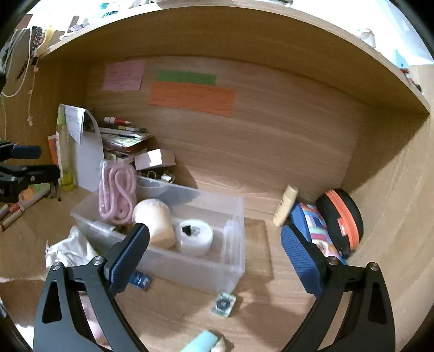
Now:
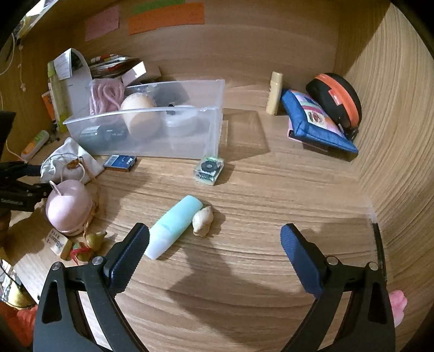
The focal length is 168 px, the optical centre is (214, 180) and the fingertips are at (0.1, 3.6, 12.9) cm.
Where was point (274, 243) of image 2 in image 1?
out of view
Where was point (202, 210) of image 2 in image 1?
[218, 345]
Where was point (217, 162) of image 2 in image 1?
[230, 300]
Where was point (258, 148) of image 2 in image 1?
[264, 276]
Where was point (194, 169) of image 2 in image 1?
[209, 301]
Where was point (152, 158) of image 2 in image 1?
[167, 281]
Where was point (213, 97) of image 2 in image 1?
[229, 215]
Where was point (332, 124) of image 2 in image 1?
[333, 251]
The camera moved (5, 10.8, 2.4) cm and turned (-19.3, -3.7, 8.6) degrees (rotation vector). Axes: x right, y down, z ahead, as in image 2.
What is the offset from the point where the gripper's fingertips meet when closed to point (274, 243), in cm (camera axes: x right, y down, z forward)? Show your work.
Match in image 1: out of view, so can't triangulate
Depth by eye ≈ 14.1 cm
Right of the camera ≈ 5.6 cm
Down from the camera ≈ 5.8 cm
Offset = (right, down, depth) - fingertips = (5.6, 5.8, 14.1) - (0.1, 3.6, 12.9) = (5.5, 2.2, 1.2) cm
Would the fingertips close on that exact spot? no
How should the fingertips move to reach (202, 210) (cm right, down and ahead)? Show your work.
Match in image 1: (218, 345)
Lens distortion: too large to triangulate
Depth by eye ≈ 15.2 cm
Right of the camera = (x - centre x) · depth / focal length = (202 - 214) · 15.2 / 168 = -1.1 cm
Down from the camera = (y - centre y) · depth / focal length = (210 - 180) · 15.2 / 168 = 2.7 cm
Offset = (right, down, depth) - fingertips = (-1.1, 2.7, 15.2) - (0.1, 3.6, 12.9) = (-1.2, -0.9, 2.3) cm
Would the fingertips close on that exact spot? no
